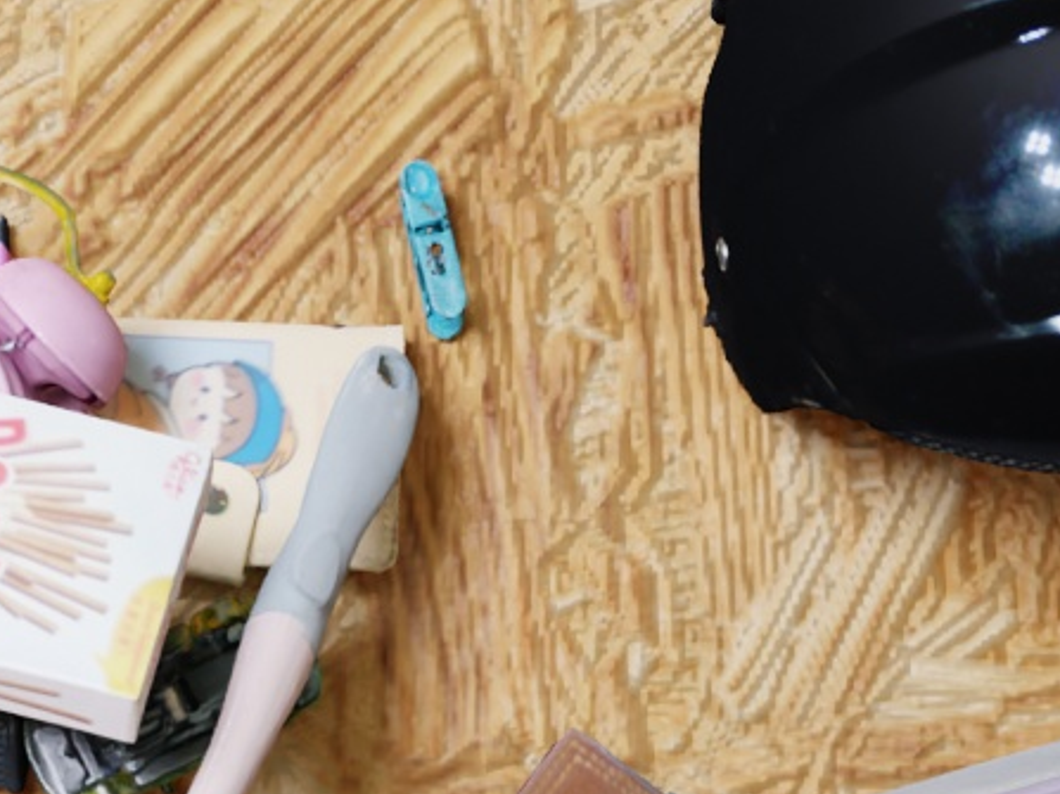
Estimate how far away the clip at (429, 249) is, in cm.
68.8
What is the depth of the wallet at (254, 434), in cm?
67.7
